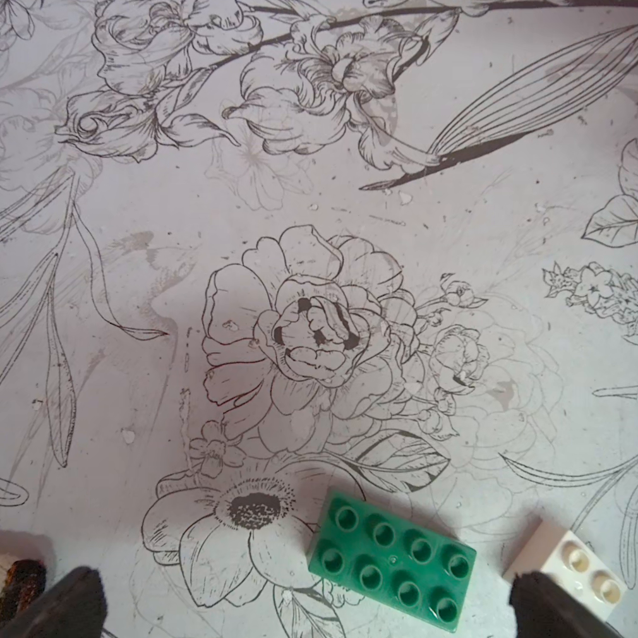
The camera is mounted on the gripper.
If the camera were centred on the white square brick at pixel column 556, row 554 and should pan to centre the green brick at pixel column 409, row 568, which pan direction would be an error, left or right?
A. left
B. right
B
Picture this frame reflected across its vertical center line. On which side of the green brick at pixel column 409, row 568, left or right, does the white square brick at pixel column 556, row 554 land?
A. right
B. left
B
